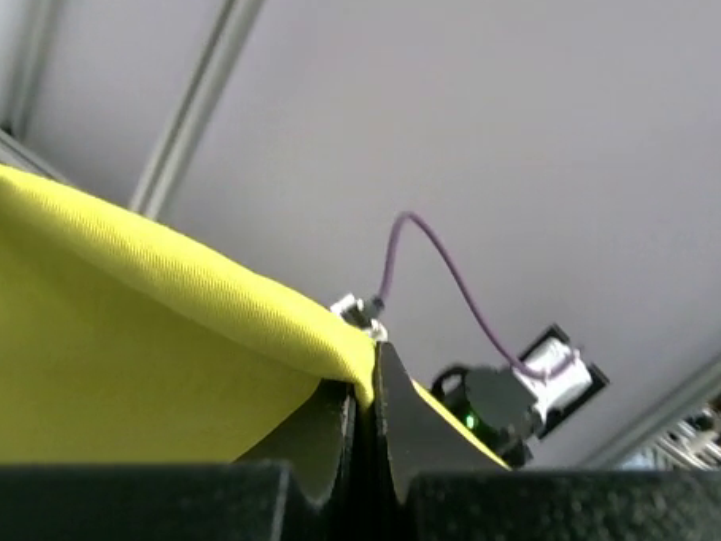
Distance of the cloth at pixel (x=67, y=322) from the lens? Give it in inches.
The distance between the lens and the cloth at pixel (x=67, y=322) is 5.3 inches.
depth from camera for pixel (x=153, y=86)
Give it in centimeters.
From the lens, pixel (x=153, y=86) is about 89.4 centimeters away.
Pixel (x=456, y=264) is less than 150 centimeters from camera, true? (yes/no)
Yes
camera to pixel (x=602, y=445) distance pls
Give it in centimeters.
Relative to the camera, pixel (x=602, y=445) sits at a depth of 88.3 centimeters.
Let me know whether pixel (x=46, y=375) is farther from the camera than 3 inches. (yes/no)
Yes
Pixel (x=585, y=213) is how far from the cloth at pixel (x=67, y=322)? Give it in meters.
The distance from the cloth at pixel (x=67, y=322) to pixel (x=585, y=213) is 0.720 meters.
